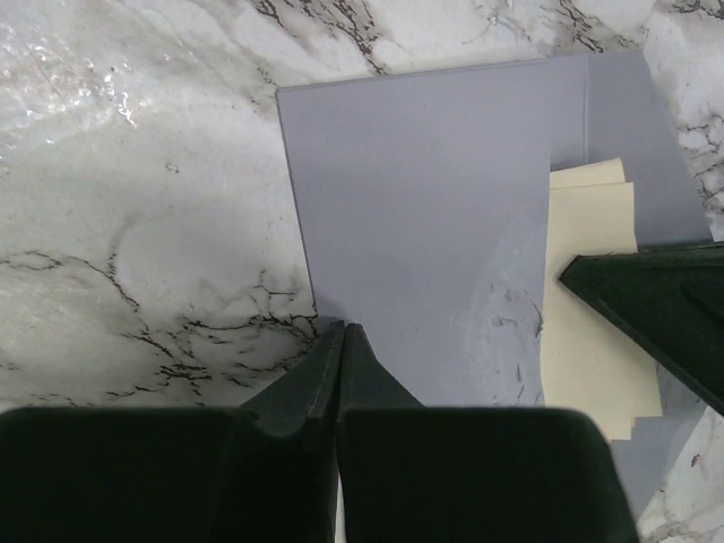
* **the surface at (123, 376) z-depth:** 12.7 cm
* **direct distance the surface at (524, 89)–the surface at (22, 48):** 15.1 cm
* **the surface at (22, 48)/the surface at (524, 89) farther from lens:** the surface at (524, 89)
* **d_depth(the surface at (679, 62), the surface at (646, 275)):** 4.9 cm
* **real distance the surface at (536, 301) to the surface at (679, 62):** 13.2 cm
